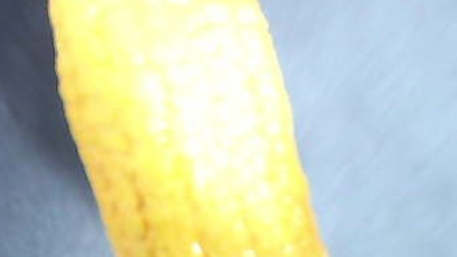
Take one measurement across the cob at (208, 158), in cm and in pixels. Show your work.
Actual size ≈ 3.5 cm
Edges: (94, 191), (293, 135)
Size in pixels = sqrt((293 - 94)^2 + (191 - 135)^2) = 207 px
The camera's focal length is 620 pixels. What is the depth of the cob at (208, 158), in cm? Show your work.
Depth = focal length * actual size / size in pixels = 620 * 3.5 / 207 = 10.5 cm
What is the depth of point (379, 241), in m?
0.267
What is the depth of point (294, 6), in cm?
26.8
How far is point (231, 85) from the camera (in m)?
0.097
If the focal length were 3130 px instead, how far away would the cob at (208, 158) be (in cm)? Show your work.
Depth = focal length * actual size / size in pixels = 3130 * 3.5 / 207 = 52.9 cm
